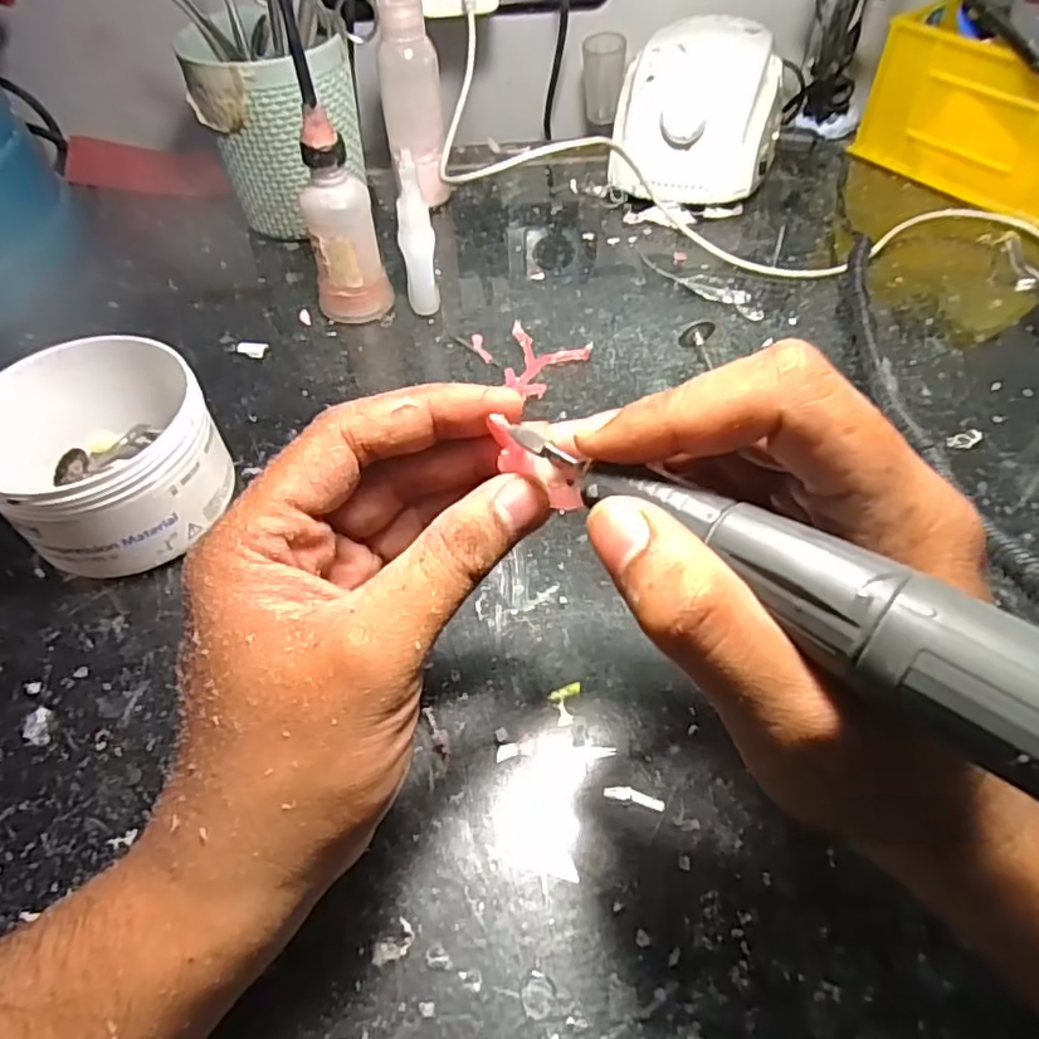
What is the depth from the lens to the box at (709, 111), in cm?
49.2
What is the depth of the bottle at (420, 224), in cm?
39.8
